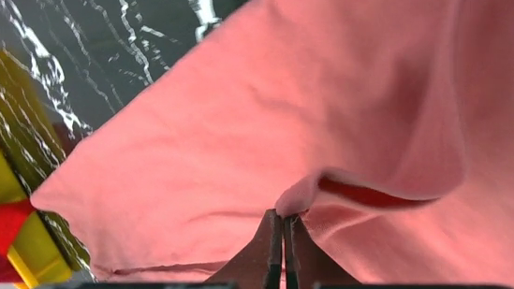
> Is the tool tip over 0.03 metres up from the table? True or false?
True.
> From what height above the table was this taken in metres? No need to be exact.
0.15 metres.
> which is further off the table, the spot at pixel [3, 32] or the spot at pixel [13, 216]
The spot at pixel [13, 216].
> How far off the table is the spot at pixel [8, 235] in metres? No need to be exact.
0.05 metres.
